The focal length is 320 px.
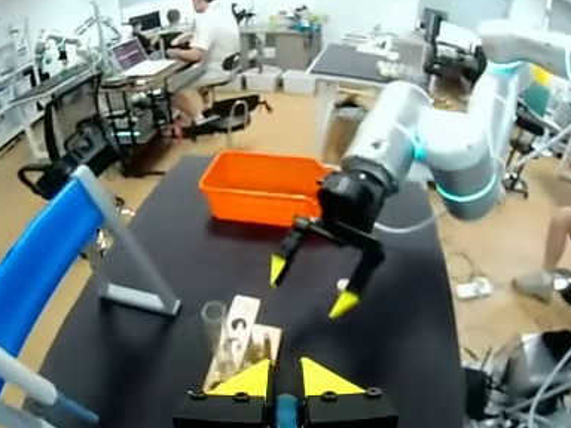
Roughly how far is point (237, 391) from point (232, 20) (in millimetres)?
2731

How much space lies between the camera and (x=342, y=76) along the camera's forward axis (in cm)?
168.2

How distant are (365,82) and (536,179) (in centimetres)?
229.4

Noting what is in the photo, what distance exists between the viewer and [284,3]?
4.205 meters

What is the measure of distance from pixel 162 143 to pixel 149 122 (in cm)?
24.0

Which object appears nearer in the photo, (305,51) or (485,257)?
(485,257)

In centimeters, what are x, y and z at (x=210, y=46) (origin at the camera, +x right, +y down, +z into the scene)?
(-58.3, -133.7, 220.7)

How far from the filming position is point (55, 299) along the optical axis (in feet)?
4.344

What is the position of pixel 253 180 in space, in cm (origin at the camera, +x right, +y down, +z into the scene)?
(-7.5, -7.9, 74.0)

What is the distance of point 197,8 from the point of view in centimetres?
208.6

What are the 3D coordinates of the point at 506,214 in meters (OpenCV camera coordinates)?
(1.670, -0.035, 1.979)

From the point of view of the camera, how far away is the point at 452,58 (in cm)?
379.6

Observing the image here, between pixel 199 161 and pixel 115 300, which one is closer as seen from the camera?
pixel 115 300

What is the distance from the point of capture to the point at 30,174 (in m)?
2.360

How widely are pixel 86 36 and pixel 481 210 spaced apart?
2941 millimetres

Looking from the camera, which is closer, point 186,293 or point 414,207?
point 186,293

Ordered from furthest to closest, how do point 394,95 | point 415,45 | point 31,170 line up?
1. point 415,45
2. point 31,170
3. point 394,95

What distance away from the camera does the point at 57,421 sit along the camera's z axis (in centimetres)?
30.9

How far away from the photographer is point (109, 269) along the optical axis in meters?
0.552

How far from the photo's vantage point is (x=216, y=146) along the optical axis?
8.429ft

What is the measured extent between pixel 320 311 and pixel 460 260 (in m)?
1.461

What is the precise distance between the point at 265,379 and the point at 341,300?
295 mm

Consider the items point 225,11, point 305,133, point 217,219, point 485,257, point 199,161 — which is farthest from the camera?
point 305,133
